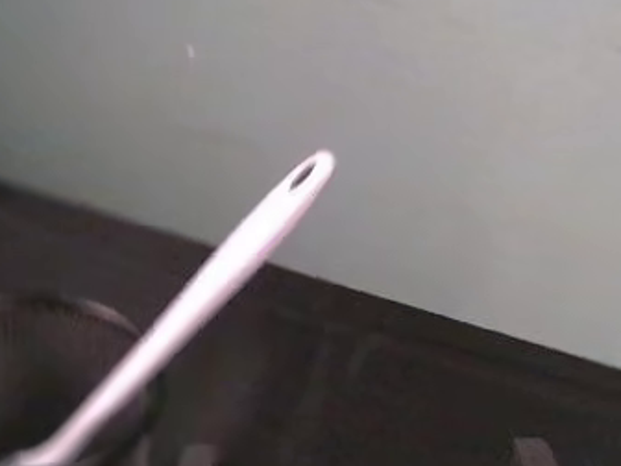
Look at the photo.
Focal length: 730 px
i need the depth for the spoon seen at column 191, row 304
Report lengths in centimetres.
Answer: 22.5 centimetres
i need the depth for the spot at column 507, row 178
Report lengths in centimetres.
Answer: 74.5 centimetres
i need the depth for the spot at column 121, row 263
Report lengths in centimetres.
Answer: 46.6 centimetres
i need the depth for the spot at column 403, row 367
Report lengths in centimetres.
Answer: 42.0 centimetres
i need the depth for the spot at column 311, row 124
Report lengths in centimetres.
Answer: 78.2 centimetres
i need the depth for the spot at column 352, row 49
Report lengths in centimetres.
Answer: 73.2 centimetres
